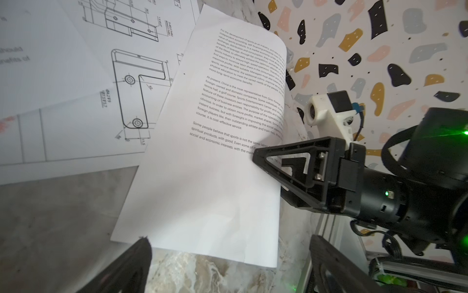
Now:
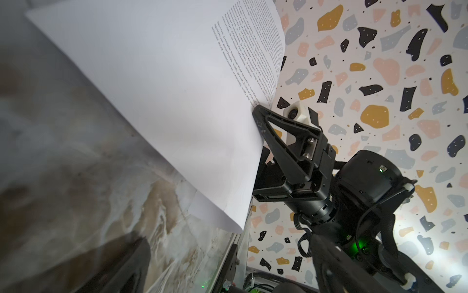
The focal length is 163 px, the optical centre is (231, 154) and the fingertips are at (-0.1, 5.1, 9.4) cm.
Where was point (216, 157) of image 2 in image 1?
[222, 224]
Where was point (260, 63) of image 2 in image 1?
[247, 104]
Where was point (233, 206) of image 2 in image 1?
[252, 254]
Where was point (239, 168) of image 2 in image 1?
[250, 219]
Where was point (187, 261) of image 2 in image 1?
[255, 285]
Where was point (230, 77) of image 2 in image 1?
[218, 149]
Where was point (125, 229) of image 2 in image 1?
[189, 289]
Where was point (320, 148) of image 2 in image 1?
[334, 159]
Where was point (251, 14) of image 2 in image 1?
[224, 69]
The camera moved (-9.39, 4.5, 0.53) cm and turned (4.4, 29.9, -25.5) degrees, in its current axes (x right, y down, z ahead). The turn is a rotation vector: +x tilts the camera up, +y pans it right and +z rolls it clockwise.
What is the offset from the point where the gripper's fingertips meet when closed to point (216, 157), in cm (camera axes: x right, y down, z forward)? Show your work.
Match in image 1: (222, 224)
Lens distortion: small
Corrected for the turn = (222, 224) rotated by (-4.4, -29.9, 25.5) degrees = (79, 223)
Parallax in x = 79 - 216 = -137 px
Pixels from centre = 79 - 231 = -152 px
Depth = (focal length * move right - pixels from centre * move ahead) / parallax = (163 * (-9.39) - (-152) * 0.53) / (-137) = (-1530.57 - (-80.56)) / (-137) = -1450.01 / (-137) = 10.6 cm
Right of the camera = (x - centre x) * depth / focal length = (216 - 231) * 10.6 / 163 = -1.0 cm
Down from the camera = (y - centre y) * depth / focal length = (157 - 154) * 10.6 / 163 = 0.2 cm
Offset = (right, down, depth) - fingertips = (-1.0, 0.2, 10.6) - (-0.1, 5.1, 9.4) = (-0.9, -4.9, 1.2) cm
Between the fingers? no
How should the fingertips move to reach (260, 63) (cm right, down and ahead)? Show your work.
Match in image 1: (247, 104)
Lens distortion: small
Corrected for the turn = (247, 104) rotated by (-4.4, -29.9, 25.5) degrees = (180, 108)
Parallax in x = 180 - 260 = -80 px
Pixels from centre = 180 - 231 = -51 px
Depth = (focal length * move right - pixels from centre * move ahead) / parallax = (163 * (-9.39) - (-51) * 0.53) / (-80) = (-1530.57 - (-27.03)) / (-80) = -1503.54 / (-80) = 18.8 cm
Right of the camera ≈ 3.4 cm
Down from the camera ≈ -9.8 cm
Offset = (right, down, depth) - fingertips = (3.4, -9.8, 18.8) - (-0.1, 5.1, 9.4) = (3.5, -14.9, 9.4) cm
Between the fingers? no
